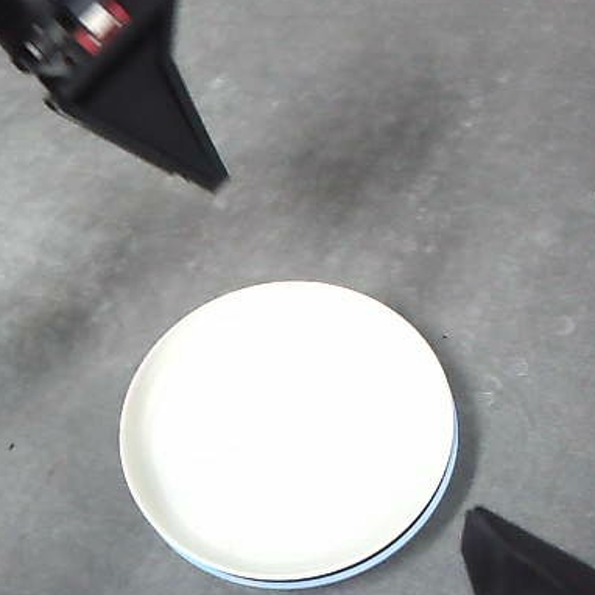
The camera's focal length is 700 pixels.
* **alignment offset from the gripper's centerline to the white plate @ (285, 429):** 5.2 cm right, then 13.2 cm down
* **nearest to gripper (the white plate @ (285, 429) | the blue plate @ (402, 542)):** blue plate
